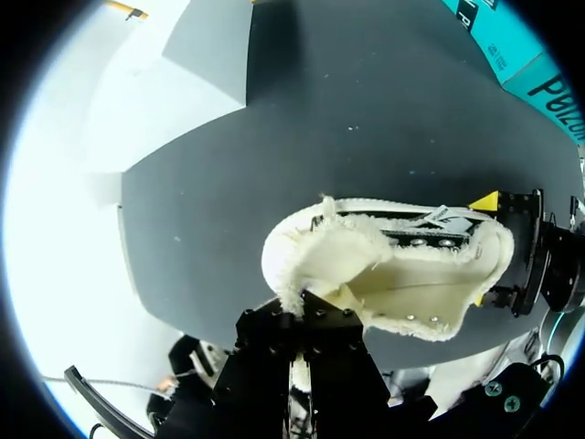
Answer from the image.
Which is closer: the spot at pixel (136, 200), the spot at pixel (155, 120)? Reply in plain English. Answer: The spot at pixel (155, 120) is nearer the lens.
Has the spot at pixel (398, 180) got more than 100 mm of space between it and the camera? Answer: Yes
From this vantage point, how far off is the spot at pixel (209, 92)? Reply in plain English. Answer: Its depth is about 152 mm.
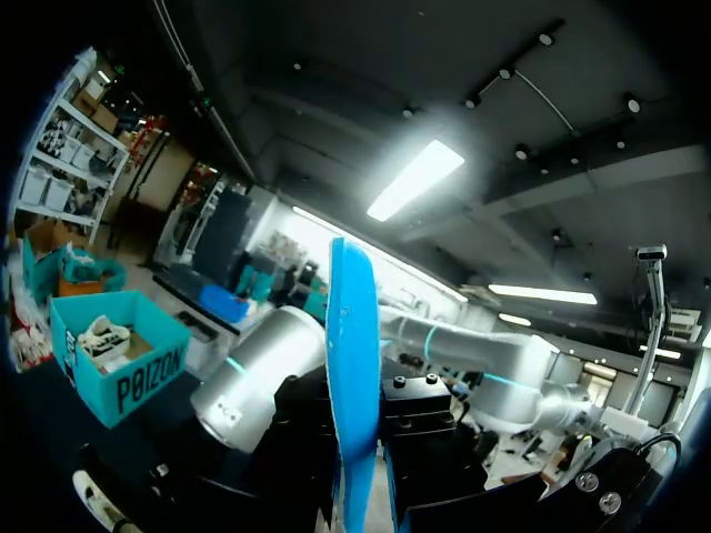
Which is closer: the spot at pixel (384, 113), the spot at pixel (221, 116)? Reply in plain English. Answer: The spot at pixel (384, 113) is nearer the lens.
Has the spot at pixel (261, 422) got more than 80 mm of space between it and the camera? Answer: Yes
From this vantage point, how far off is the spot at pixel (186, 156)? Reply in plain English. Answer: Its depth is about 2796 mm.
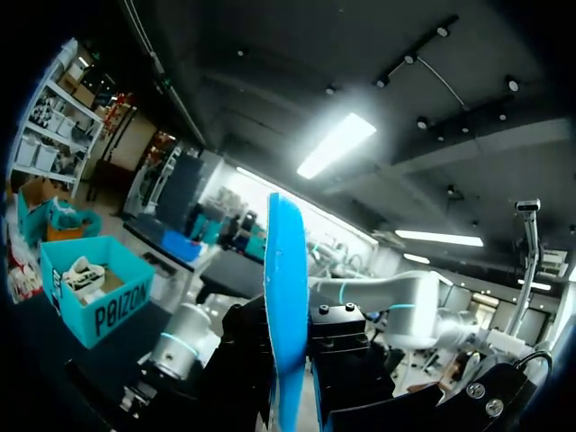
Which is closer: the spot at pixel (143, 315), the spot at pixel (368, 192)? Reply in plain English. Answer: The spot at pixel (143, 315) is nearer the lens.
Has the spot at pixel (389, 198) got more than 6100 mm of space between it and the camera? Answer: No
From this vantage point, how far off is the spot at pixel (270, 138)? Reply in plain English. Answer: Its depth is about 3602 mm.
